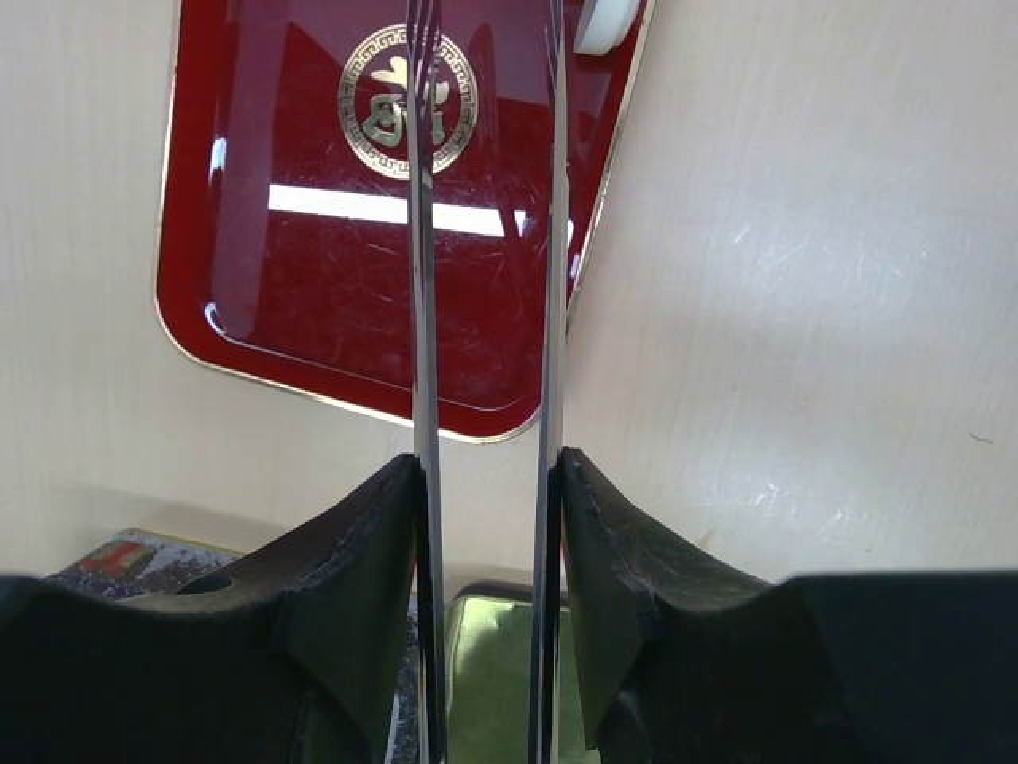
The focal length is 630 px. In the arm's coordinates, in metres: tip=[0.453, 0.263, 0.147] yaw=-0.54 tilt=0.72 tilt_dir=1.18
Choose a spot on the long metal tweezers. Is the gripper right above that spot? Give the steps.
Long metal tweezers: at (557, 349)
Going straight down, the gripper lands at: (535, 391)
Error right in the image: about 0.009 m
Error up in the image: about 0.017 m
Image right, in the arm's axes = (cos(yaw), sin(yaw)) = (cos(-0.54), sin(-0.54)) = (0.858, -0.514)
Image up, in the arm's axes = (-sin(yaw), cos(yaw)) = (0.514, 0.858)
Move = error right * image right + error up * image up = 0.009 * (0.858, -0.514) + 0.017 * (0.514, 0.858) = (0.016, 0.010) m
New position = tip + move = (0.453, 0.263) + (0.016, 0.010) = (0.469, 0.273) m
Length of the move = sqrt(0.016^2 + 0.010^2) = 0.019 m
Lined up (within 0.02 m)? 0.019 < 0.02, so yes
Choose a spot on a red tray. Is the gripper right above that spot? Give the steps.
Red tray: at (283, 279)
Going straight down, the gripper lands at: (535, 391)
Error right in the image: about -0.105 m
Error up in the image: about 0.047 m
Image right, in the arm's axes = (cos(yaw), sin(yaw)) = (cos(-0.54), sin(-0.54)) = (0.858, -0.514)
Image up, in the arm's axes = (-sin(yaw), cos(yaw)) = (0.514, 0.858)
Move = error right * image right + error up * image up = -0.105 * (0.858, -0.514) + 0.047 * (0.514, 0.858) = (-0.066, 0.094) m
New position = tip + move = (0.453, 0.263) + (-0.066, 0.094) = (0.387, 0.357) m
Length of the move = sqrt((-0.066)^2 + 0.094^2) = 0.115 m
Lined up (within 0.02 m)? 0.115 >= 0.02, so no
